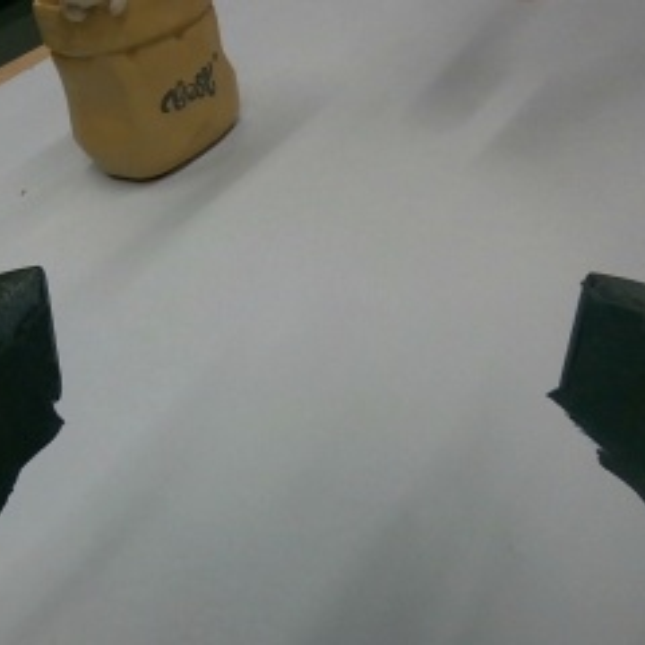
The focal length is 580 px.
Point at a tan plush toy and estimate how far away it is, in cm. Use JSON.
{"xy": [143, 68], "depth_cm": 24.3}
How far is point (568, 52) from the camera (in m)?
0.29
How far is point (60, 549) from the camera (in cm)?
15.3
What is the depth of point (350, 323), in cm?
19.1
